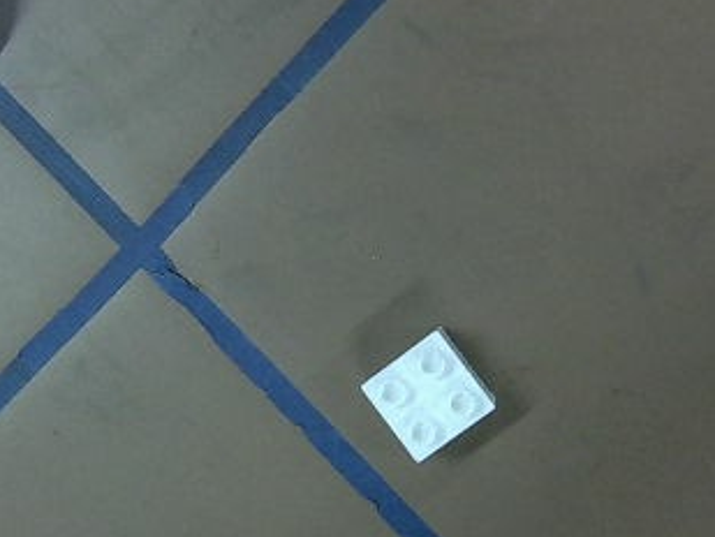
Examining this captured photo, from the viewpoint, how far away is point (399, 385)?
0.35 meters

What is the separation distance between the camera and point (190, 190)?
14.93 inches

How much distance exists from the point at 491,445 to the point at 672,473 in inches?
2.34

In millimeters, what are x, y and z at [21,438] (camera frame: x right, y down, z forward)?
(-125, 63, 390)

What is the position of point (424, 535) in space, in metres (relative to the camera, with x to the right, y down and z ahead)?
(0.023, 0.093, 0.371)

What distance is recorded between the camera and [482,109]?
365 millimetres

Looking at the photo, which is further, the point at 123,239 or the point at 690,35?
the point at 123,239

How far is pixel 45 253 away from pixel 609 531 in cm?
22.1

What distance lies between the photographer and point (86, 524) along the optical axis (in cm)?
38.8

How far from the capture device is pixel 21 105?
1.268ft

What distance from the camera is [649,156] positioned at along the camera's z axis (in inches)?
14.09

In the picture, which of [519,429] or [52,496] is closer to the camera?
[519,429]

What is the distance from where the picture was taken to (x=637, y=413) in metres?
0.36

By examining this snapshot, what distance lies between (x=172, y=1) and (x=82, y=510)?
0.19 metres

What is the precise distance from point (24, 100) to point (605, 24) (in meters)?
0.20

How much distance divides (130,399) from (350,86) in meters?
0.14

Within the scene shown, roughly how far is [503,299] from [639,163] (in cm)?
6.2

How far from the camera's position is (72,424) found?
38.8 centimetres

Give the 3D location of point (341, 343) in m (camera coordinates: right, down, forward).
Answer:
(-0.006, 0.026, 0.374)

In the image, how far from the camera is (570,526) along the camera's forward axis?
0.36m
